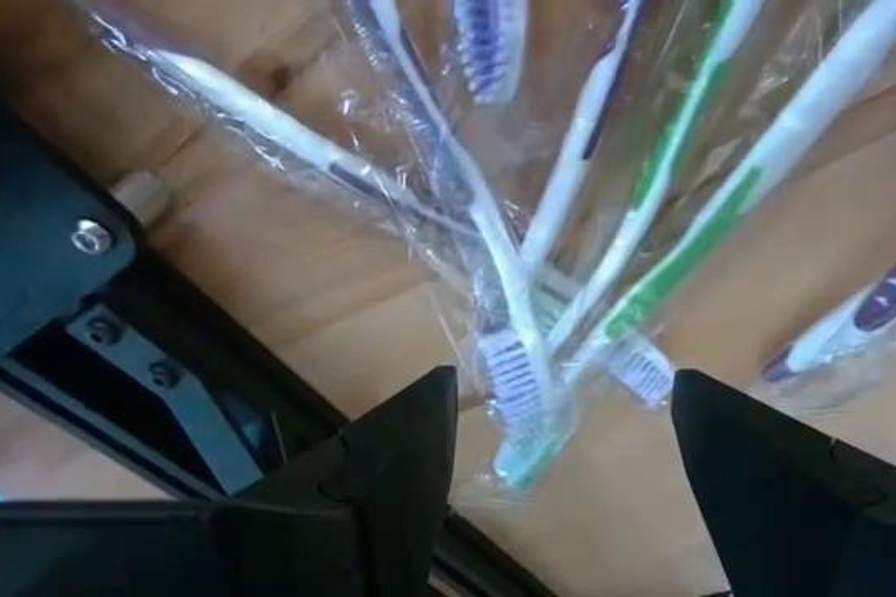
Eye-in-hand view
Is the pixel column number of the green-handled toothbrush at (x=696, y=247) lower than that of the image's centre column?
No.
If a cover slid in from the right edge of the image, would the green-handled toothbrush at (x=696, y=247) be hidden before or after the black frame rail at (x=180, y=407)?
Before.
